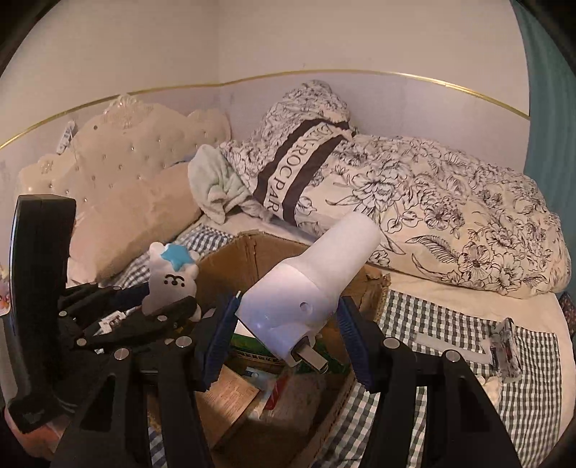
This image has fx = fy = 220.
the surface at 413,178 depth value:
47 centimeters.
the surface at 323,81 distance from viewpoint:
86 centimeters.
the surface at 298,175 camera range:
51 centimeters.
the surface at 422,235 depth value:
42 centimeters.
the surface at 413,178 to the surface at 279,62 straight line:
123 centimeters.
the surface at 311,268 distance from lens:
12 centimeters.
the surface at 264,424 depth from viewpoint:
21 centimeters.
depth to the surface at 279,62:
109 centimeters.
